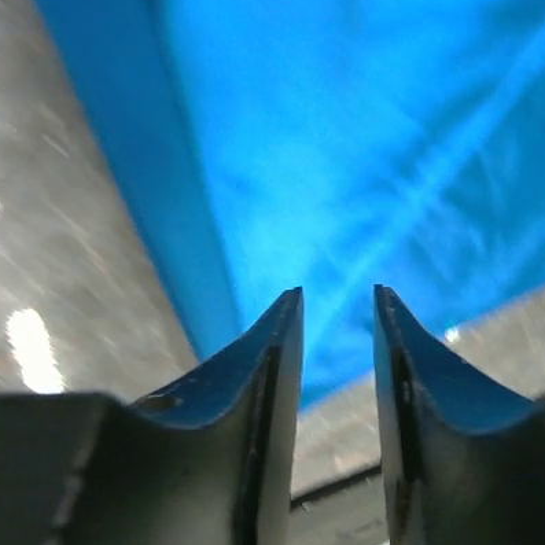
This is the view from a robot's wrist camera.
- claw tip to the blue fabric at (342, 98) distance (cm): 8.0
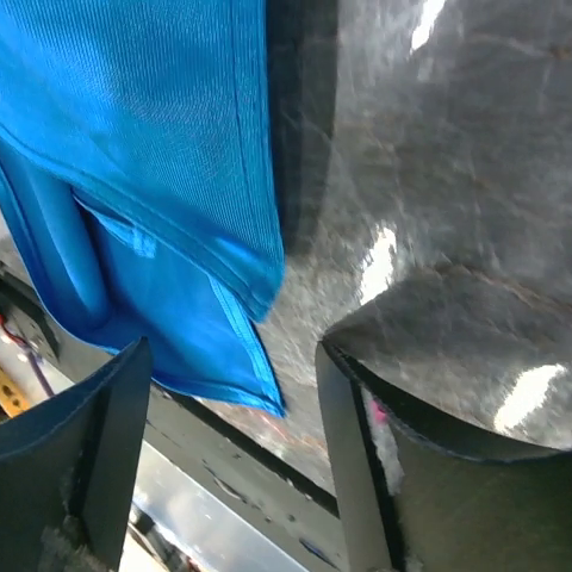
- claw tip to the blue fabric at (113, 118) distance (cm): 7.7
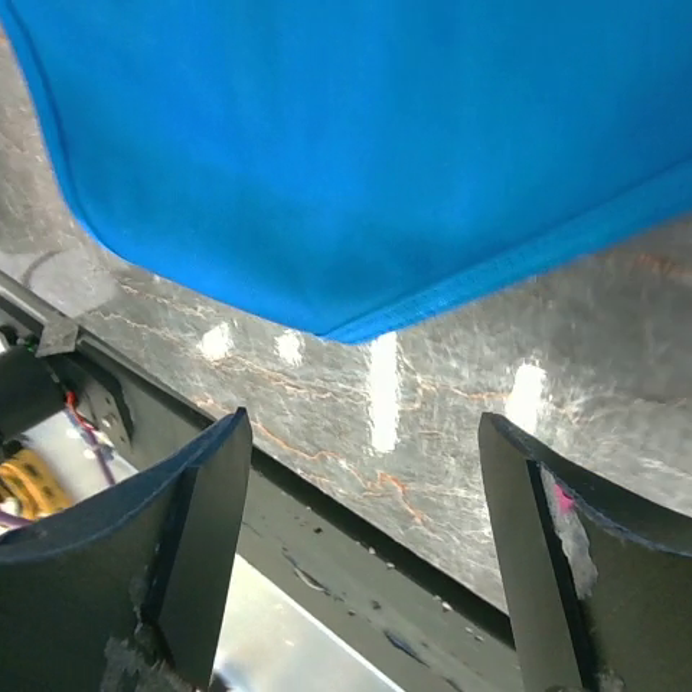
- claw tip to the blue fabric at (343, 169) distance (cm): 7.6
